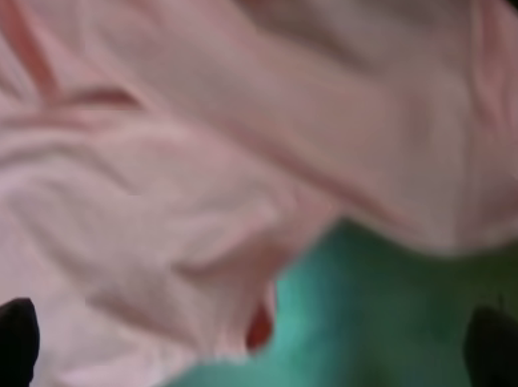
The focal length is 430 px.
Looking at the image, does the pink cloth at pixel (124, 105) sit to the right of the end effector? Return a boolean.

False

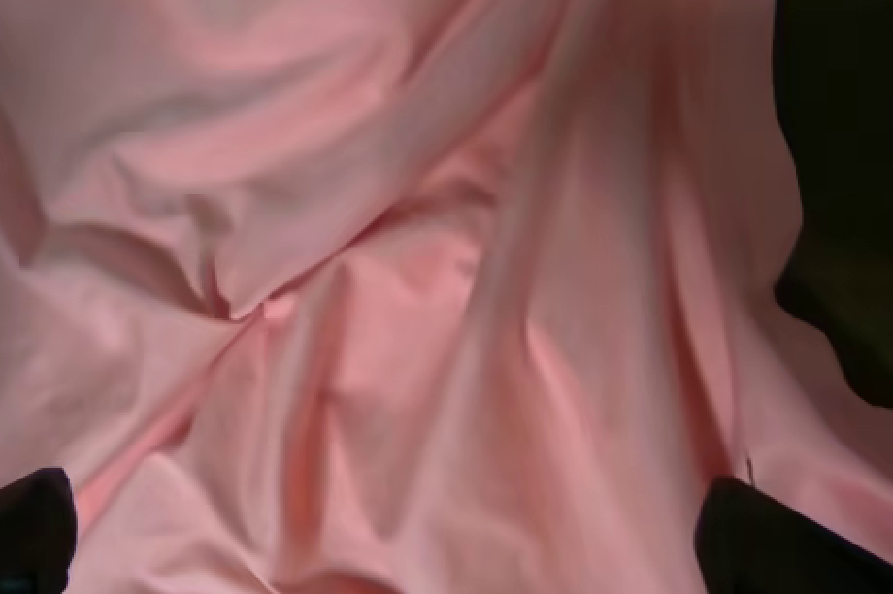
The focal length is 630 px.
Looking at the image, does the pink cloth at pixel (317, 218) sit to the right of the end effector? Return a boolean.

False

